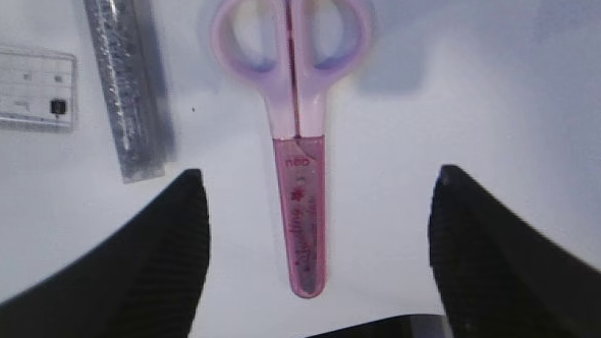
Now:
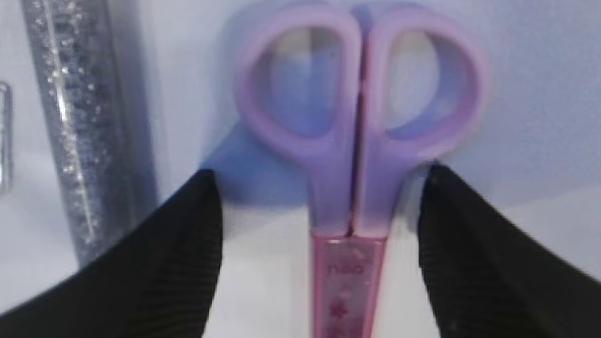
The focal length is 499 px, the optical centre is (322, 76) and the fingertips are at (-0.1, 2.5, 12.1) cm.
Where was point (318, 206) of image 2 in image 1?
[273, 118]
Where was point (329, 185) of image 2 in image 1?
[278, 102]
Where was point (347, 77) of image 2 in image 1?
[280, 29]
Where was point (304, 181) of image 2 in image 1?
[263, 102]
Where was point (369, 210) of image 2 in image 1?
[307, 118]
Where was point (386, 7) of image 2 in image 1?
out of view
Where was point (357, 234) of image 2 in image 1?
[302, 136]
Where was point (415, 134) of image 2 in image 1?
[332, 65]
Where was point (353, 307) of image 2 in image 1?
[307, 191]
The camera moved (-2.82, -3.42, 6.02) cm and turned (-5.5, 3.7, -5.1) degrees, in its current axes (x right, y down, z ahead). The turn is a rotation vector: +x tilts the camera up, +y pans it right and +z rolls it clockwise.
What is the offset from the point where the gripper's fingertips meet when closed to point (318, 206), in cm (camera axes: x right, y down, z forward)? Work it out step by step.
In image 1: (273, 118)
Lens distortion: small
With the camera's turn undone = (273, 118) rotated by (5.5, -3.7, 5.1) degrees = (239, 64)
Disparity in y = 64 − 206 = -142 px
Pixels from centre = 64 − 76 = -12 px
Depth = (focal length × move down − pixels from centre × move ahead) ÷ disparity = (499 × (-3.42) − (-12) × 6.02) ÷ (-142) = (-1706.58 − (-72.24)) ÷ (-142) = -1634.34 ÷ (-142) = 11.5 cm
Right of the camera = (x − centre x) × depth ÷ focal length = (318 − 322) × 11.5 ÷ 499 = -0.1 cm
Down from the camera = (y − centre y) × depth ÷ focal length = (206 − 76) × 11.5 ÷ 499 = 3.0 cm
Offset = (right, down, depth) − fingertips = (-0.1, 3.0, 11.5) − (-0.1, 2.5, 12.1) = (0.0, 0.5, -0.6) cm
Would the fingertips close on that exact spot? yes
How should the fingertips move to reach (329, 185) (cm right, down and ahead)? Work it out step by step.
In image 1: (278, 102)
Lens distortion: small
With the camera's turn undone = (278, 102) rotated by (5.5, -3.7, 5.1) degrees = (245, 49)
Disparity in y = 49 − 185 = -136 px
Pixels from centre = 49 − 76 = -27 px
Depth = (focal length × move down − pixels from centre × move ahead) ÷ disparity = (499 × (-3.42) − (-27) × 6.02) ÷ (-136) = (-1706.58 − (-162.54)) ÷ (-136) = -1544.04 ÷ (-136) = 11.4 cm
Right of the camera = (x − centre x) × depth ÷ focal length = (329 − 322) × 11.4 ÷ 499 = 0.2 cm
Down from the camera = (y − centre y) × depth ÷ focal length = (185 − 76) × 11.4 ÷ 499 = 2.5 cm
Offset = (right, down, depth) − fingertips = (0.2, 2.5, 11.4) − (-0.1, 2.5, 12.1) = (0.3, 0.0, -0.7) cm
Would the fingertips close on that exact spot? yes
